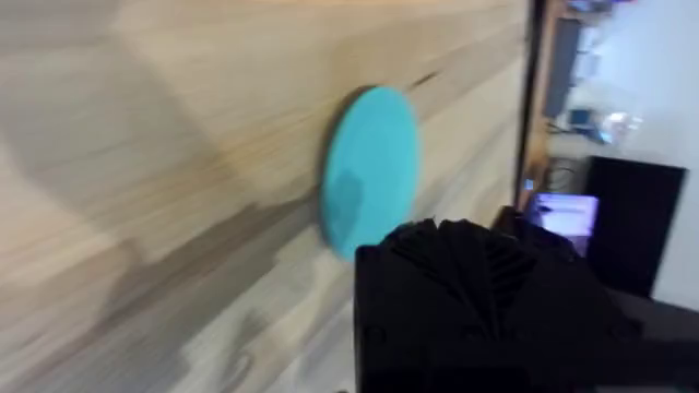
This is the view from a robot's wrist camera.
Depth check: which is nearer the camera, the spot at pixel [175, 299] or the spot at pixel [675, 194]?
The spot at pixel [175, 299] is nearer the lens.
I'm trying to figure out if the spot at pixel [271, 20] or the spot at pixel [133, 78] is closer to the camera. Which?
The spot at pixel [133, 78] is in front.
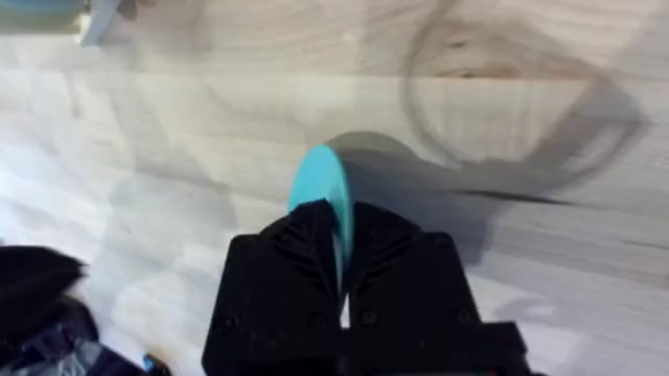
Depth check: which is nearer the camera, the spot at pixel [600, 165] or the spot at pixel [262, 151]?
The spot at pixel [600, 165] is nearer the lens.
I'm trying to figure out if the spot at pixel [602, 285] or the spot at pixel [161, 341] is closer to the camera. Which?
The spot at pixel [602, 285] is in front.
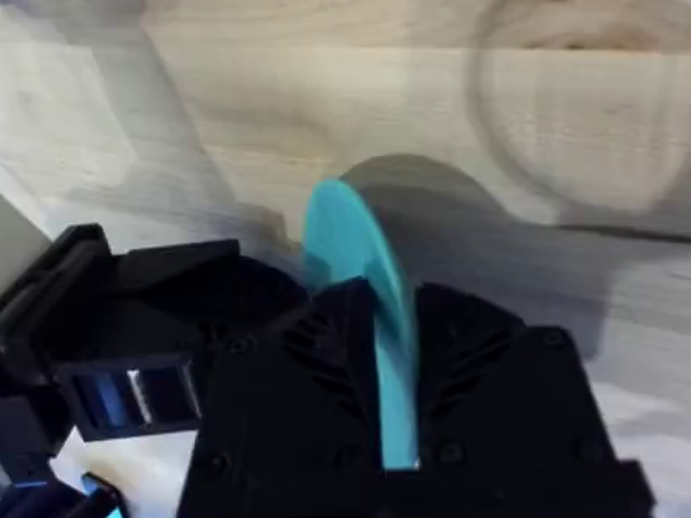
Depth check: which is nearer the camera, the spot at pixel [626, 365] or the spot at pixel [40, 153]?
The spot at pixel [626, 365] is nearer the lens.
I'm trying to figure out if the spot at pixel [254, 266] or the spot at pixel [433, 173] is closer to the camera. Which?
The spot at pixel [433, 173] is in front.
